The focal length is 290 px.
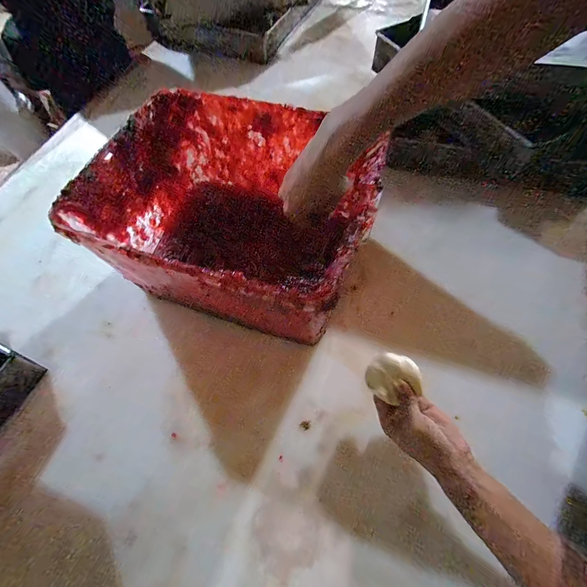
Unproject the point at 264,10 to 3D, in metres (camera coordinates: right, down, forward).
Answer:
(-0.079, -0.758, 0.778)

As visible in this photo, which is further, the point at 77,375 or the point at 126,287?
the point at 126,287

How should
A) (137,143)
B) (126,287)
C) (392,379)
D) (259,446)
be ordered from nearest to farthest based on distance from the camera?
1. (392,379)
2. (259,446)
3. (137,143)
4. (126,287)

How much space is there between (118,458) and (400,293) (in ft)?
1.628

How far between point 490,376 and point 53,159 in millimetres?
1011

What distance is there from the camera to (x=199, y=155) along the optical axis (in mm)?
534

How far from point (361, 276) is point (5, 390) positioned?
55.6cm

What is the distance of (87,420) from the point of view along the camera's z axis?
0.434 metres

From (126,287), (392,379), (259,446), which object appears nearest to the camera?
(392,379)

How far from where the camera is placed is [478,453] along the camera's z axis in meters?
0.381

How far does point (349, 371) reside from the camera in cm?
44.6

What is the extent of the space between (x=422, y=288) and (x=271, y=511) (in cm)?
39.6

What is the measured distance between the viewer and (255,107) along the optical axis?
1.405 ft

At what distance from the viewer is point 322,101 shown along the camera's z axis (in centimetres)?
72.6

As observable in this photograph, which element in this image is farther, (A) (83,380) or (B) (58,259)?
(B) (58,259)

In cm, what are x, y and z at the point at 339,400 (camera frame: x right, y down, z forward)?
(6.8, 15.8, 43.1)

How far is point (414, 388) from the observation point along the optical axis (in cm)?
34.5

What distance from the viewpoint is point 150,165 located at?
469 millimetres

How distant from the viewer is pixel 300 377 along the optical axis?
17.37 inches

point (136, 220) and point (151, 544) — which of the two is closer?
point (151, 544)

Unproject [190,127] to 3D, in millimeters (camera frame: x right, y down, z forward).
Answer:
(-174, -281, 490)

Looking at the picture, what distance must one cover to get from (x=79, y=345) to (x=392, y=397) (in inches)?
19.09

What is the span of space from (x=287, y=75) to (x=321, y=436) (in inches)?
34.17
